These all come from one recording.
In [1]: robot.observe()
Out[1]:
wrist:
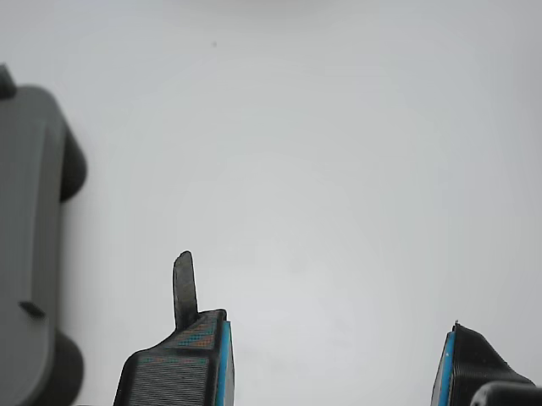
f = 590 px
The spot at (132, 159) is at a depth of 33.2 cm.
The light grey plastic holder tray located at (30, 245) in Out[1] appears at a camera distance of 23.5 cm.
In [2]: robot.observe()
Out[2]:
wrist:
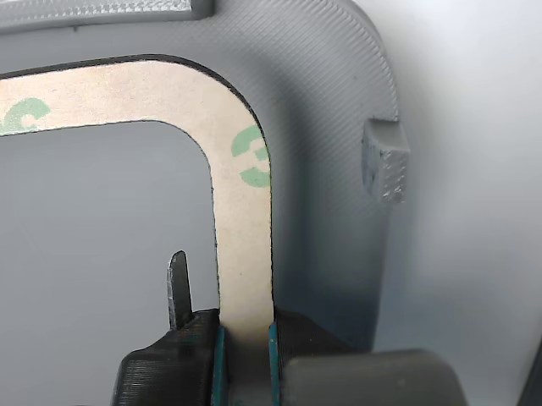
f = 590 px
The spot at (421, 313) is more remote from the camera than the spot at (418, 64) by 4.1 cm.
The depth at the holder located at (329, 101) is 13.4 cm.
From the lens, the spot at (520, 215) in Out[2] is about 19.9 cm away.
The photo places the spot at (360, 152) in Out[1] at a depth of 33.3 cm.
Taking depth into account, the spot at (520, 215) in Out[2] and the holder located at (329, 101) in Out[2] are 10.5 cm apart.
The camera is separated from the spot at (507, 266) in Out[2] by 20.9 cm.
